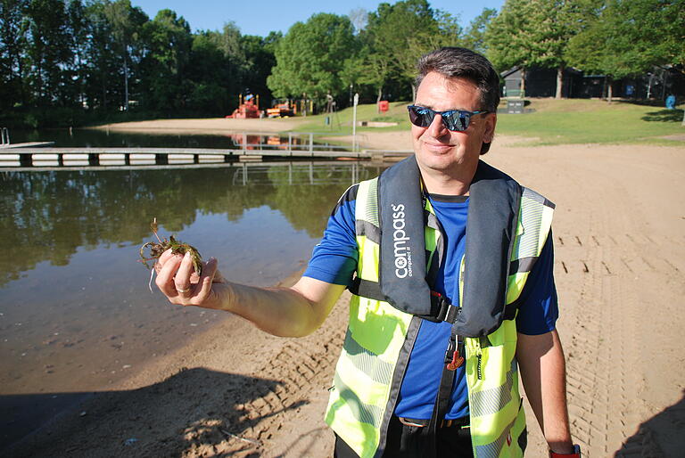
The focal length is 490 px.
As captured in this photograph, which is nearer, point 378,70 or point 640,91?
point 640,91

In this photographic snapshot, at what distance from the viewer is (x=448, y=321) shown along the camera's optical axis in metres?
1.88

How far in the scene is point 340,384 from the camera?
2049 mm

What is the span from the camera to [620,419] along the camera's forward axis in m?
4.12

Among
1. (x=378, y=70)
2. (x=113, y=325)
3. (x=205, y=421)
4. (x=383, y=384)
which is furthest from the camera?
(x=378, y=70)

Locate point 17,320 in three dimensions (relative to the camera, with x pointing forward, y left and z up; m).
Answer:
(7.15, 4.74, -1.33)

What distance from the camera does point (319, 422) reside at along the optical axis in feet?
13.8

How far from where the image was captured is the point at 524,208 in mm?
2008

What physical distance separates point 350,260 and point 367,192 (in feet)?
0.96

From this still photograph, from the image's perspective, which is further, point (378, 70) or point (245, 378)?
point (378, 70)

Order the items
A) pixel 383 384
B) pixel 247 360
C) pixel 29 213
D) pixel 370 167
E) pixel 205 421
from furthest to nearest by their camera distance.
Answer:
pixel 370 167 → pixel 29 213 → pixel 247 360 → pixel 205 421 → pixel 383 384

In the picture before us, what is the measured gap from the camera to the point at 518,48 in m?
51.6

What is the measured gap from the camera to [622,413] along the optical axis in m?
4.18

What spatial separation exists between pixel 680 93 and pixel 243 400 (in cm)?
5701

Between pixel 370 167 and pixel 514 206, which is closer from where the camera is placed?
pixel 514 206

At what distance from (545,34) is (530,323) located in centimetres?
5497

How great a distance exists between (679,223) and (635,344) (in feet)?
20.9

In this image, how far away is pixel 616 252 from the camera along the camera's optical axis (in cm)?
854

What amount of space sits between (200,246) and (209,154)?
16.7 meters

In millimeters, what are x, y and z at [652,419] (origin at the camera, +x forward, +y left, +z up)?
(4117, -2603, -1599)

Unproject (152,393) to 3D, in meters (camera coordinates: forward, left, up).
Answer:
(5.25, 2.03, -1.76)

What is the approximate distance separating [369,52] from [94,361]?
71.5 meters

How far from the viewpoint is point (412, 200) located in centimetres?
191
